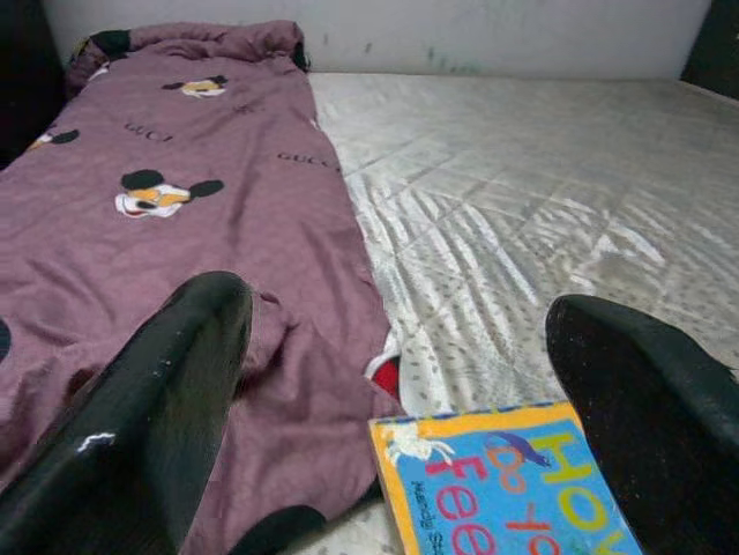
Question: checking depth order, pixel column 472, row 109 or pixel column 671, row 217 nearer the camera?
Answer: Pixel column 671, row 217

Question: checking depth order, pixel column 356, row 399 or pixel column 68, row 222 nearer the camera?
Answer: Pixel column 356, row 399

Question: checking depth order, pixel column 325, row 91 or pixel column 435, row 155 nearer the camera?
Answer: Pixel column 435, row 155

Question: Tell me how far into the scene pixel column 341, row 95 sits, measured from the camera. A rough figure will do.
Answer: ~111 centimeters

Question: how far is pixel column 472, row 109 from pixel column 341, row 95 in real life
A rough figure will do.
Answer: ~31 centimeters

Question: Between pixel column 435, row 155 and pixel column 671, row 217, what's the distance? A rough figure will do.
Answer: ~38 centimeters

